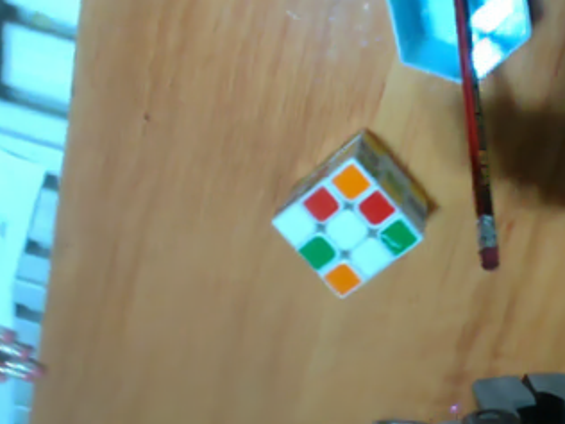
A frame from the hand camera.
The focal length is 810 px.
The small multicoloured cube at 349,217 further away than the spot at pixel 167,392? No.
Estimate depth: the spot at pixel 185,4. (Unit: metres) 0.432 m from the camera.
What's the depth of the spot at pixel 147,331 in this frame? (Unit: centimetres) That's 51.0 cm.
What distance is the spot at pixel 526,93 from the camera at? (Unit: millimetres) Somewhere near 412 mm.
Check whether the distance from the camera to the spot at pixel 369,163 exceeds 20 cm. Yes.
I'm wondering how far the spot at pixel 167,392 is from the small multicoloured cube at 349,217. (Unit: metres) I get 0.198 m.
